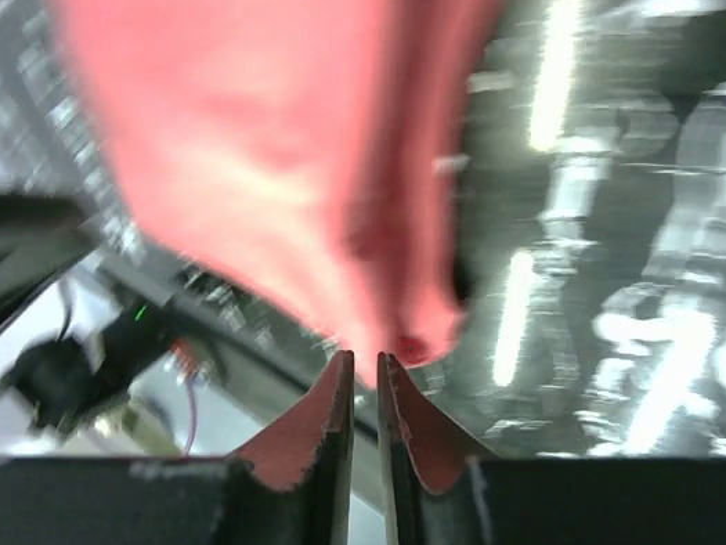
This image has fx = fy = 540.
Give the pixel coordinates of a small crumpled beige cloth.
not in view
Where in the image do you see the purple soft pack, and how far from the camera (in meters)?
no purple soft pack in this image
Is the cloth at (255, 132) nearer than 0.09 m to the camera or not? Yes or no?
no
